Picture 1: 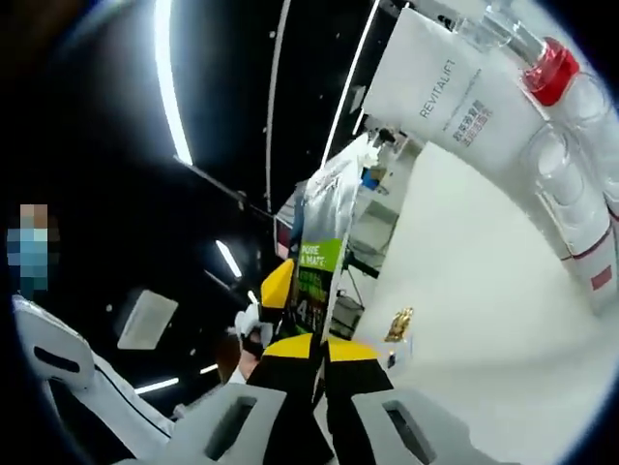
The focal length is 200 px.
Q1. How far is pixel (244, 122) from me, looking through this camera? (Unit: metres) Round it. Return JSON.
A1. {"estimate_m": 2.5}

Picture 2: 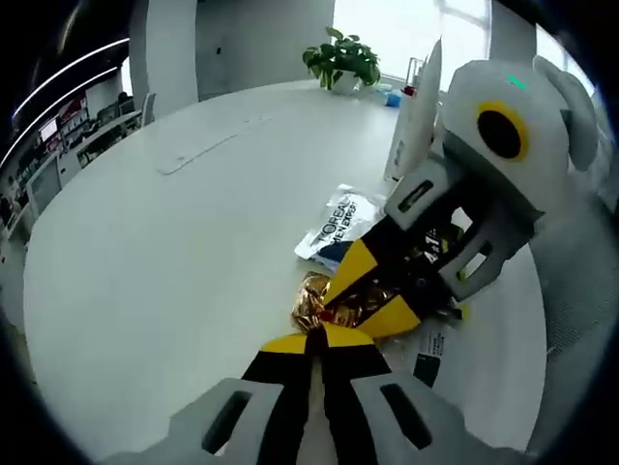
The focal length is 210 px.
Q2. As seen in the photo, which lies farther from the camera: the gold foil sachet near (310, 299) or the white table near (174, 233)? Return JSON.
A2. {"estimate": "white table"}

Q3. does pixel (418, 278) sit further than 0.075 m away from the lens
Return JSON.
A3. {"estimate": true}

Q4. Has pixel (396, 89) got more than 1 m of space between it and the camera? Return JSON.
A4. {"estimate": true}

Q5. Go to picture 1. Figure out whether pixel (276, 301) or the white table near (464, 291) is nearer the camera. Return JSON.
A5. {"estimate": "pixel (276, 301)"}

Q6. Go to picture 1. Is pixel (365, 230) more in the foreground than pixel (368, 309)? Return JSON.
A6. {"estimate": false}

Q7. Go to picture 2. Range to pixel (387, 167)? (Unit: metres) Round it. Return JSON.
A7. {"estimate_m": 0.2}

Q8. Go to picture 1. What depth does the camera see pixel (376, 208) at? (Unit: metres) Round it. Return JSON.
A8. {"estimate_m": 3.7}

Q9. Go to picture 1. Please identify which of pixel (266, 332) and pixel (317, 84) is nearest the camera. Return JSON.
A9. {"estimate": "pixel (266, 332)"}

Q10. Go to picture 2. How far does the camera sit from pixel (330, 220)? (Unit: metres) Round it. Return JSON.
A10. {"estimate_m": 0.2}

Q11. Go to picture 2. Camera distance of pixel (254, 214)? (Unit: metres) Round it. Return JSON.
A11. {"estimate_m": 0.2}

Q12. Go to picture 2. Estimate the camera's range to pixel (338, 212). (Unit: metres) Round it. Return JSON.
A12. {"estimate_m": 0.2}

